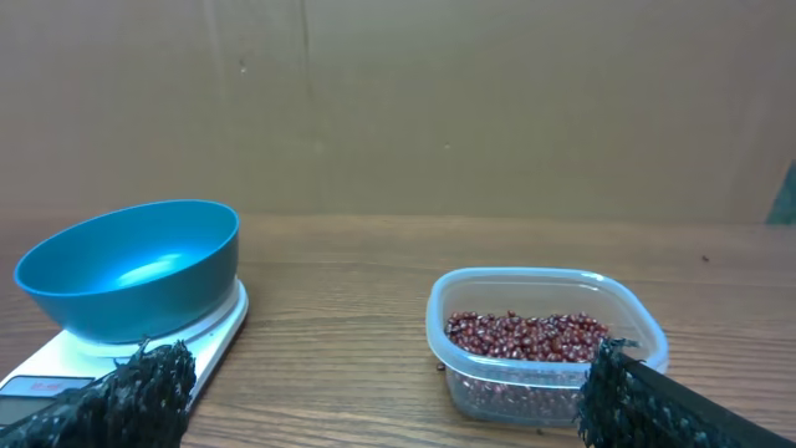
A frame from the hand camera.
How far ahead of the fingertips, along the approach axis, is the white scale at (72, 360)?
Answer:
About 17.8 cm.
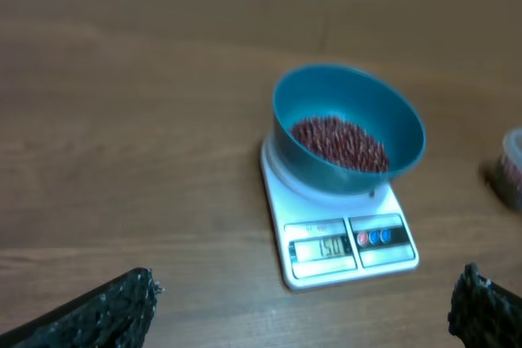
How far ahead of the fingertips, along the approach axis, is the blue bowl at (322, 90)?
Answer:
About 32.5 cm.
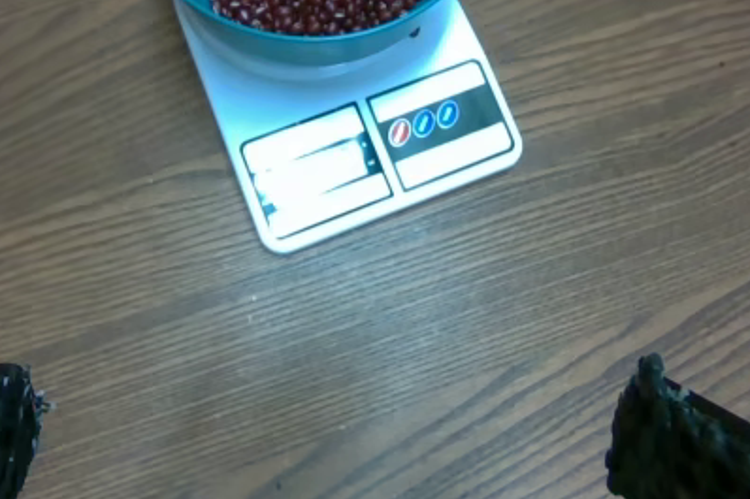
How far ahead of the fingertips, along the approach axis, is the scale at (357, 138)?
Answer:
About 23.6 cm.
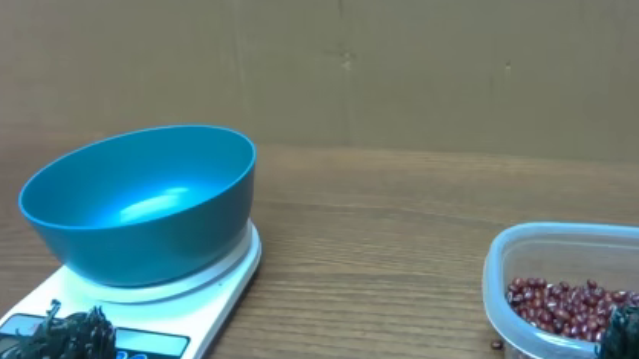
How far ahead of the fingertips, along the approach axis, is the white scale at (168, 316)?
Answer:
About 19.2 cm.
